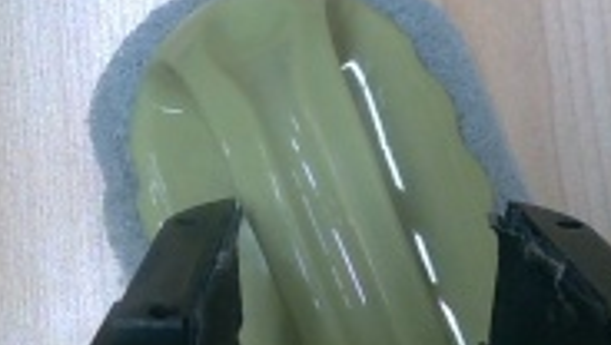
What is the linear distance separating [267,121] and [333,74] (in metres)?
0.014

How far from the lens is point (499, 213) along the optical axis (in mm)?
135

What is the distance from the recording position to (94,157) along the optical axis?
165mm

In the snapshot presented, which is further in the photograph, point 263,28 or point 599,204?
point 599,204

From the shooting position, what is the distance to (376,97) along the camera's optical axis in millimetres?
133

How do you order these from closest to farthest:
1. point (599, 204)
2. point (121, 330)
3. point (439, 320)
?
point (121, 330)
point (439, 320)
point (599, 204)

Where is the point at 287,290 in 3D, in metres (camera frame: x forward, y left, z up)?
(0.123, 0.003, -0.020)

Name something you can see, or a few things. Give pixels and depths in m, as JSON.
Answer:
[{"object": "scrubber", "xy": [327, 330], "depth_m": 0.121}]

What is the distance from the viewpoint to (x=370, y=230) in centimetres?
12.3

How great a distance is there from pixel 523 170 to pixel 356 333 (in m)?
0.063

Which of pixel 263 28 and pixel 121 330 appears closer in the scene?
pixel 121 330

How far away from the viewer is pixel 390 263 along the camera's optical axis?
0.402ft

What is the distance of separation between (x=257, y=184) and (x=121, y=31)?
2.60 inches

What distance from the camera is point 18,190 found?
16.5 centimetres

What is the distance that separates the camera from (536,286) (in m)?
0.089

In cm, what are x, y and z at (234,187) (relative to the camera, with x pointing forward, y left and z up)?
(12.8, 1.3, -0.3)

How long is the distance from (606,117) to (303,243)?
3.21 inches

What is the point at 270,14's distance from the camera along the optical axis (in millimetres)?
127
